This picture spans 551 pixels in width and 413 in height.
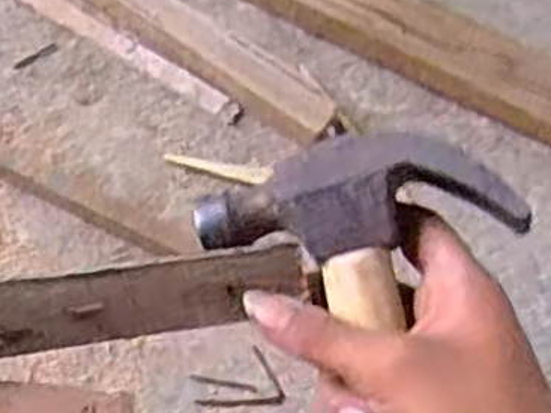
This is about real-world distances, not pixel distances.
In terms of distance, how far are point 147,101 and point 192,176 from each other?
0.228 feet

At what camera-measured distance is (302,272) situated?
0.390 m

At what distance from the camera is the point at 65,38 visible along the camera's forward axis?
698 mm

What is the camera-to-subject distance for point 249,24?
2.456 ft

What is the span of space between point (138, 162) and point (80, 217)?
2.48 inches

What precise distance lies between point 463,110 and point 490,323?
1.301ft

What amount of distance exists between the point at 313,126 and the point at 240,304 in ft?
1.057

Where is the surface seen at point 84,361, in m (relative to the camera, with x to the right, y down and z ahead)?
(-0.120, 0.097, 0.586)

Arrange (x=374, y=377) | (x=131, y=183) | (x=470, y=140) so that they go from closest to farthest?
(x=374, y=377), (x=131, y=183), (x=470, y=140)

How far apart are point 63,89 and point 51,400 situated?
37.7 centimetres

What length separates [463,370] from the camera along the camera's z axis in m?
0.343

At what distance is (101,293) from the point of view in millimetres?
360

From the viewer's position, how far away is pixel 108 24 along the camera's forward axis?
2.326 feet

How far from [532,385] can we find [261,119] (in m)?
0.379

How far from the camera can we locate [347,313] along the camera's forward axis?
0.383 m

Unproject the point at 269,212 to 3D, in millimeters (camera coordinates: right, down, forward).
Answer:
(-3, 3, 397)

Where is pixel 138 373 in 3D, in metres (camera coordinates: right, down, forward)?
(-0.086, 0.105, 0.590)

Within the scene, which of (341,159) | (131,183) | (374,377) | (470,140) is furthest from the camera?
(470,140)

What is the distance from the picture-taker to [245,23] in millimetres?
749

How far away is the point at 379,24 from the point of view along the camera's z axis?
2.384 ft

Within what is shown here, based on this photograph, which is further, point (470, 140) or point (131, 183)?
point (470, 140)

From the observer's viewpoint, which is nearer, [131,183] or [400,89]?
[131,183]
